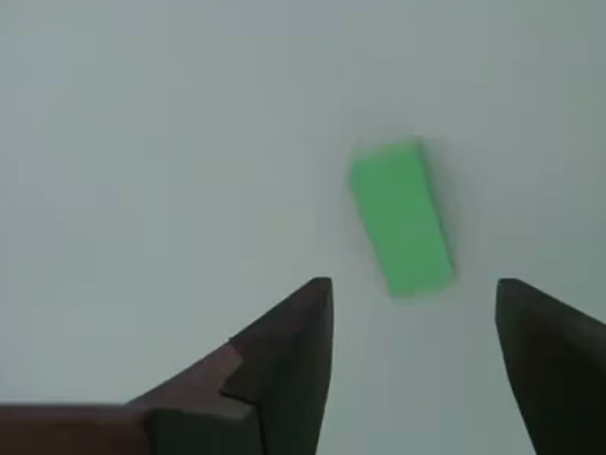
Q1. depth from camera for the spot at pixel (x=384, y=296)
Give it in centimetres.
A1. 21.5 centimetres

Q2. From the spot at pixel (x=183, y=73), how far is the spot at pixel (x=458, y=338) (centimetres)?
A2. 17.6 centimetres

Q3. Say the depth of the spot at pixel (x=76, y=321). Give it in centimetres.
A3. 25.7 centimetres

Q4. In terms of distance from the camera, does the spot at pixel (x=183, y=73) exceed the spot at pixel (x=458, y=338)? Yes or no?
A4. yes

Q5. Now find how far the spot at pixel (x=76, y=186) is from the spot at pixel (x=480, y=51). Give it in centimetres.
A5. 20.1 centimetres

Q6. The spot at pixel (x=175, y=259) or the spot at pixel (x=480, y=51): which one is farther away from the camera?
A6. the spot at pixel (x=175, y=259)

